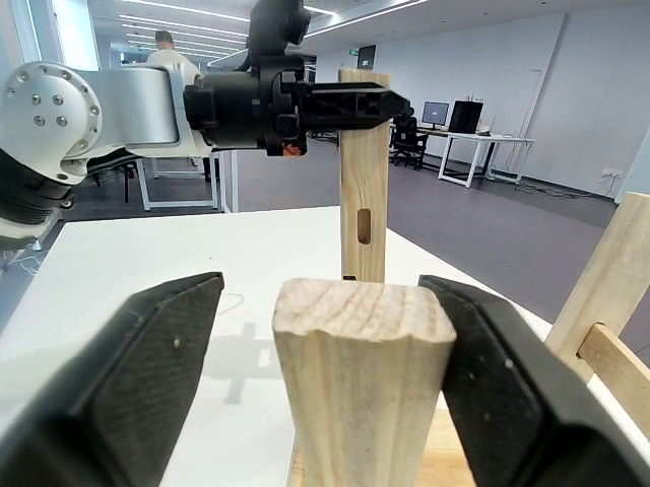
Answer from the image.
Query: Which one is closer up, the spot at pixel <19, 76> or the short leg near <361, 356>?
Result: The short leg near <361, 356>
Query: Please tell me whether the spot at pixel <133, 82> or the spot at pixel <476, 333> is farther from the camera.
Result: The spot at pixel <133, 82>
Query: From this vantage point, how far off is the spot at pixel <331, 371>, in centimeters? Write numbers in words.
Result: Seven centimetres
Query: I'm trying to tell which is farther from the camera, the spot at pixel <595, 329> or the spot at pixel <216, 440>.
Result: The spot at pixel <216, 440>
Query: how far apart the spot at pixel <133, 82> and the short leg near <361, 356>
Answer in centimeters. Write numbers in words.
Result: Twenty-three centimetres
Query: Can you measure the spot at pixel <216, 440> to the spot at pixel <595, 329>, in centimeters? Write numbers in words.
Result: Thirty centimetres
